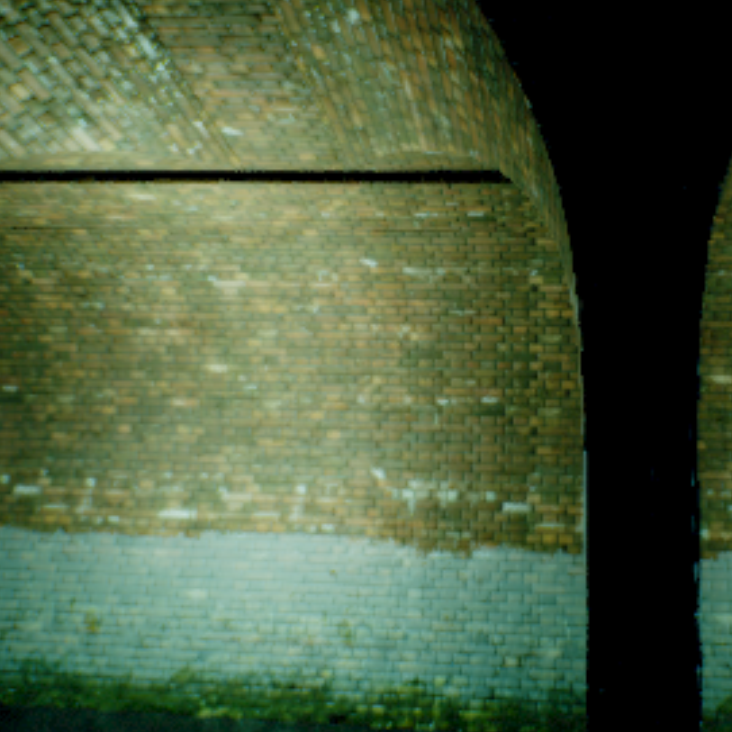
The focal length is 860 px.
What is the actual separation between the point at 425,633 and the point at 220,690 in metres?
1.97

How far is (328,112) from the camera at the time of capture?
609cm

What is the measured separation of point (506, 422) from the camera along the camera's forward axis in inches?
334

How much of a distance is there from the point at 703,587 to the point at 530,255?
136 inches

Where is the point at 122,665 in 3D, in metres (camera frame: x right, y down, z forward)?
(-2.21, 2.79, 8.82)

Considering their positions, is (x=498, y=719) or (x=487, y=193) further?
(x=498, y=719)

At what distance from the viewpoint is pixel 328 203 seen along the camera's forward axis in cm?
719

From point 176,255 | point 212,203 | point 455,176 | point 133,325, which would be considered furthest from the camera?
point 133,325

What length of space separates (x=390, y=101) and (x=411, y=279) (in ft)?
9.03

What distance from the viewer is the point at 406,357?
28.2ft

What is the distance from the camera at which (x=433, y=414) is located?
865 cm

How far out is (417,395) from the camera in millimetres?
8668

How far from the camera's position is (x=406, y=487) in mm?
8663

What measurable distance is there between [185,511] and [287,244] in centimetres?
295

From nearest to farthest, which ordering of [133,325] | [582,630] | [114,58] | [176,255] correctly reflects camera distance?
1. [114,58]
2. [582,630]
3. [176,255]
4. [133,325]

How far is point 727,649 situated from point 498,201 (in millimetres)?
4537

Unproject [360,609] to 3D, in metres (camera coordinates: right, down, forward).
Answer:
(0.01, 2.27, 8.45)

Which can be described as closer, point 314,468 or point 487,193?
point 487,193

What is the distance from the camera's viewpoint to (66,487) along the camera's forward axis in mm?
9475

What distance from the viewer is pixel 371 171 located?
6.82 meters

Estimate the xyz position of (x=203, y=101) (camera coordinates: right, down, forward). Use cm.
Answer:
(-110, -187, 619)

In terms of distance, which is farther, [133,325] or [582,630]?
[133,325]

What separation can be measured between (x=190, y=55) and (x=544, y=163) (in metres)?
2.84
